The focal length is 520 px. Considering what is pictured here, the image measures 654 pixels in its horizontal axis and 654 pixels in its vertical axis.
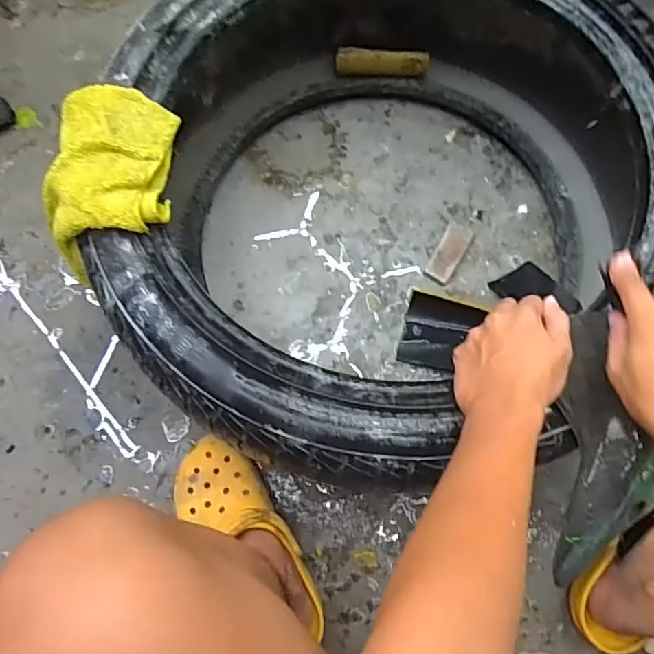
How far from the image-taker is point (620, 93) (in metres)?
0.571

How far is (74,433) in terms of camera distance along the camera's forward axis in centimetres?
69.9

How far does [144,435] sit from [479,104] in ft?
2.263

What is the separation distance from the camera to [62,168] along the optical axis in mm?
510

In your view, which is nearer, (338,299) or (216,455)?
(216,455)

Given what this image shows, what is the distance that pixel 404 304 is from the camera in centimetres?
73.8

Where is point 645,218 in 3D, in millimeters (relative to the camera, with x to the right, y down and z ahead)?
(317, -108, 518)

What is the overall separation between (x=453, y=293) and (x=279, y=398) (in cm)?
39.0

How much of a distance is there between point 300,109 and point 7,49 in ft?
1.707

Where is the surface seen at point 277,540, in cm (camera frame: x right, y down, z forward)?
(-5.4, 23.6, 57.4)

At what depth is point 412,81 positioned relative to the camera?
0.808 meters

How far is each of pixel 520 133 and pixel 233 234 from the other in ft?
1.505

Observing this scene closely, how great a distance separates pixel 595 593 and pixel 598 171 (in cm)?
55.9

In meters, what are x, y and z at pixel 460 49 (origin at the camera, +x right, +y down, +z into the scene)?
(0.207, -0.430, 0.808)

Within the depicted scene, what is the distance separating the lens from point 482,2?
29.22 inches

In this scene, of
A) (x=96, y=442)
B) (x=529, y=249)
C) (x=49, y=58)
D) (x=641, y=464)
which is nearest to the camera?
(x=641, y=464)

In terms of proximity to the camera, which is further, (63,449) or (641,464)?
(63,449)

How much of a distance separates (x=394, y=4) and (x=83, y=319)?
653 mm

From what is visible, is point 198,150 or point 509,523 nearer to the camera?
point 509,523

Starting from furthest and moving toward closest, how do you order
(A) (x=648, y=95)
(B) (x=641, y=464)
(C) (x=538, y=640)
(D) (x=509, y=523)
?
1. (C) (x=538, y=640)
2. (A) (x=648, y=95)
3. (B) (x=641, y=464)
4. (D) (x=509, y=523)

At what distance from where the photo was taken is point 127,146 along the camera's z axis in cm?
51.0

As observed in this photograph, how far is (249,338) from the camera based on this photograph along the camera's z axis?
47.8 cm

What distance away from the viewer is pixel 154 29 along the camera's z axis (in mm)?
574
